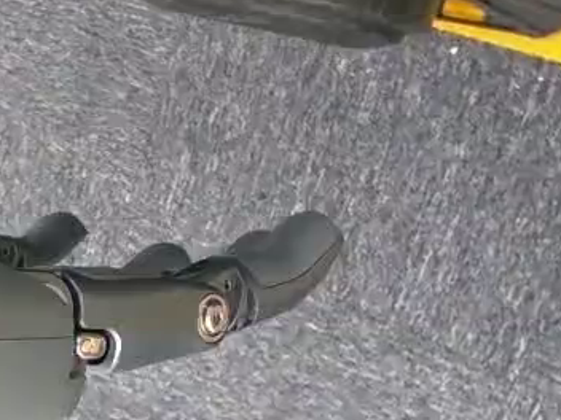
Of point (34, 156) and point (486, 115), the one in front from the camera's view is point (486, 115).
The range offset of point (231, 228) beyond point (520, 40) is 16.0cm.
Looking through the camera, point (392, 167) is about 75.5cm away.
